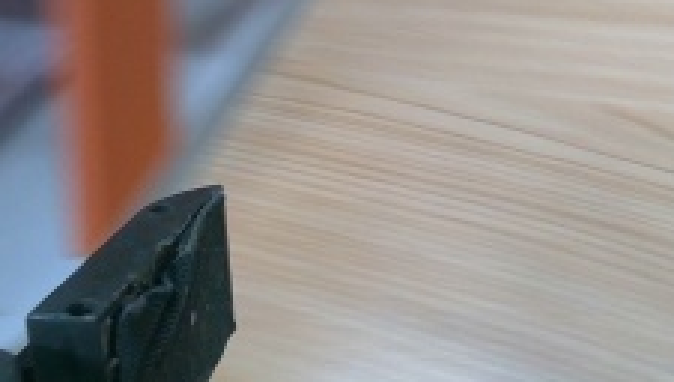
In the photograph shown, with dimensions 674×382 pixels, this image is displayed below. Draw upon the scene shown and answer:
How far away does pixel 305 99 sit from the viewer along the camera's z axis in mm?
201

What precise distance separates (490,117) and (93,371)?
13.8cm

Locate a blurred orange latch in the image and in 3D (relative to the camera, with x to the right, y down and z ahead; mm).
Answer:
[120, 16], at (-49, -40, 153)

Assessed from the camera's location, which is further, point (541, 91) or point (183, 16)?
point (183, 16)

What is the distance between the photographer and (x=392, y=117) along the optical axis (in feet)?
0.621

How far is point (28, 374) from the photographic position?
69 mm

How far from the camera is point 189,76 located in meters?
0.203

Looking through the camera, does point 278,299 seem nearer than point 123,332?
No

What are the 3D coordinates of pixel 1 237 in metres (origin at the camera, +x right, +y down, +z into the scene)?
(-0.088, 0.012, 0.181)

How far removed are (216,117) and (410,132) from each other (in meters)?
0.057

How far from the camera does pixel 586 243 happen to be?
0.151 metres

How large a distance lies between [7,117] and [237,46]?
0.075 m

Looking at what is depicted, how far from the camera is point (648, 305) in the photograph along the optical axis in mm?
139

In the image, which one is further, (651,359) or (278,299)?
(278,299)

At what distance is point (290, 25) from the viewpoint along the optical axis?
0.225 metres

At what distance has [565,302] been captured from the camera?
144 millimetres

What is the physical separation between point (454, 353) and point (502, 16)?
116 millimetres

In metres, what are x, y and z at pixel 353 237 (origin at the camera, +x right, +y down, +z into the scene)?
(0.005, 0.012, 0.167)
